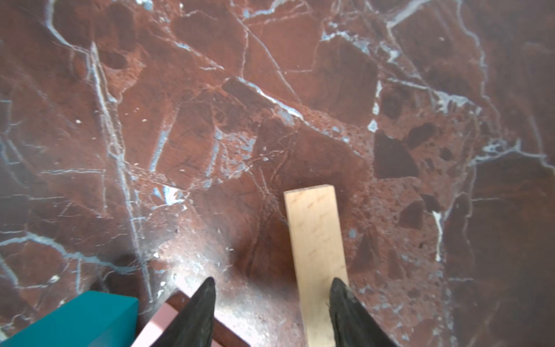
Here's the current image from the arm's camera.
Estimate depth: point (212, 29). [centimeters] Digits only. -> 11.2
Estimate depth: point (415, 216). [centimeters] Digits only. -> 11.3
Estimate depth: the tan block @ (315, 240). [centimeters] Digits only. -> 9.8
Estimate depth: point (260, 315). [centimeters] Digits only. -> 11.2
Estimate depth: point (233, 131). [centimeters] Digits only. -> 11.2
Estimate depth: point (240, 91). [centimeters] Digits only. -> 11.2
